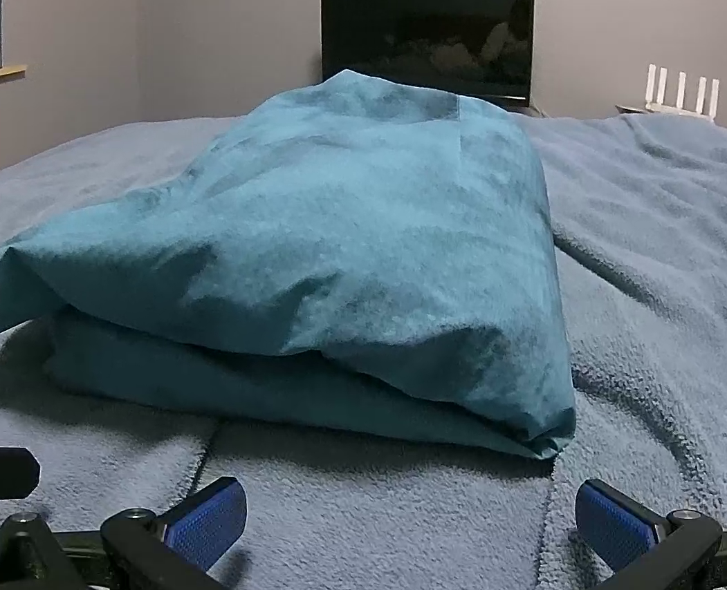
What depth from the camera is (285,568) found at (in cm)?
14.1

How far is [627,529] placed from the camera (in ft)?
0.29

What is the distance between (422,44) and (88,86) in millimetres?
1814

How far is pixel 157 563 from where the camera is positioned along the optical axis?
70 millimetres

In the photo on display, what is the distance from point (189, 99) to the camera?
8.682ft

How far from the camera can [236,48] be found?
2.45 meters

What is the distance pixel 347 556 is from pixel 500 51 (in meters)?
2.22

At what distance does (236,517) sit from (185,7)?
9.902ft

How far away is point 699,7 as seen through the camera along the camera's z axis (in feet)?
5.49

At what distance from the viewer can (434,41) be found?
203.0 cm

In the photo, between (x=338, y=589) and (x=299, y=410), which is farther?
(x=299, y=410)

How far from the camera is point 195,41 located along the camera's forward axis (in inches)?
98.26

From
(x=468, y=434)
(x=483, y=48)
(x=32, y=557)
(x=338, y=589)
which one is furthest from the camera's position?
(x=483, y=48)

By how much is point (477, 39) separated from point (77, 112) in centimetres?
206.2

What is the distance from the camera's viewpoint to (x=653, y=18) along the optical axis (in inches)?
70.15

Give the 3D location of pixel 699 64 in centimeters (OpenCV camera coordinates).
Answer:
(145.5, -110.3, 178.4)

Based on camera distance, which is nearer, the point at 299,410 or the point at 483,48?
the point at 299,410

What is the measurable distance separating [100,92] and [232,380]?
299.1 centimetres

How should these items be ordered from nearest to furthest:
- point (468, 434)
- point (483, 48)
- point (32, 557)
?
1. point (32, 557)
2. point (468, 434)
3. point (483, 48)

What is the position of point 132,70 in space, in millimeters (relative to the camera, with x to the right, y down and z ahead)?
(-1414, -1387, 2682)

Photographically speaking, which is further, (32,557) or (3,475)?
(3,475)

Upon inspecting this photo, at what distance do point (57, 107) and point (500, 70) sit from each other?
7.180 ft

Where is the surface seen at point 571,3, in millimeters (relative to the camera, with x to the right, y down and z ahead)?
(869, -1331, 1887)
